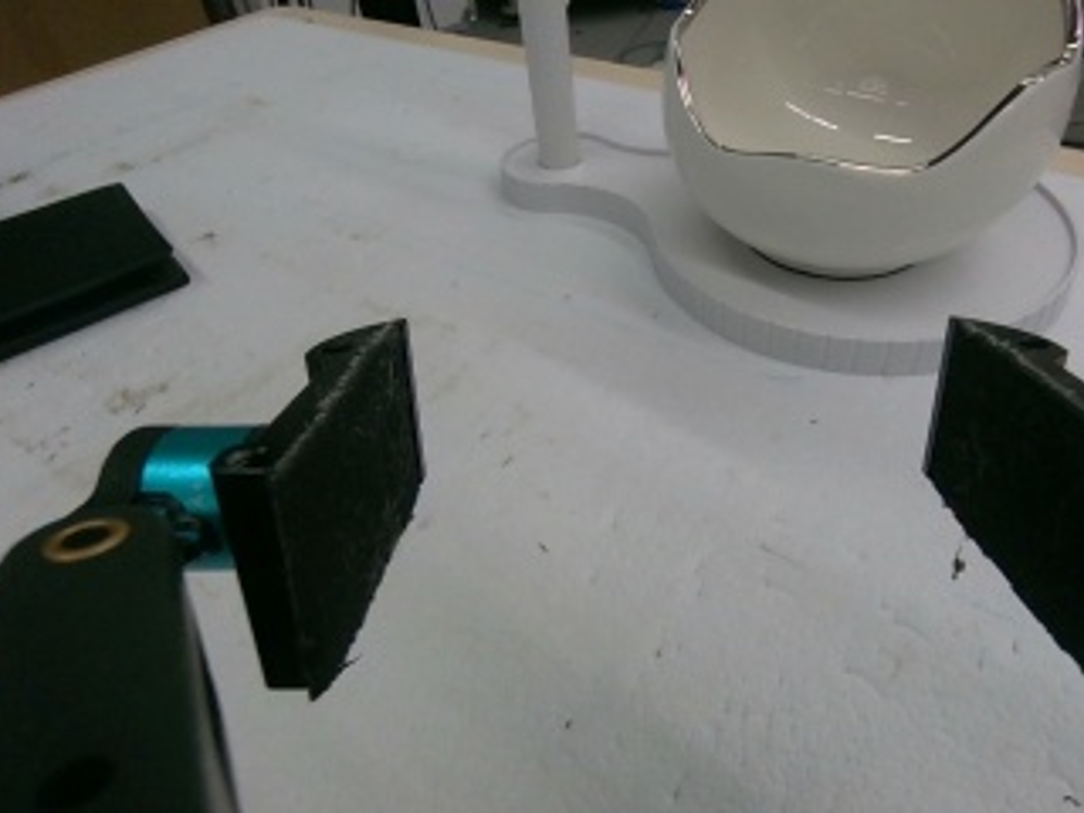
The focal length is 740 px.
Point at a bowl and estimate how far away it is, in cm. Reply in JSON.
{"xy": [868, 113], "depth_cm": 29.5}
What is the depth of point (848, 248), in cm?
24.2
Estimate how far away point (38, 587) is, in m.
0.061
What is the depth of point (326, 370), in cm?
9.4
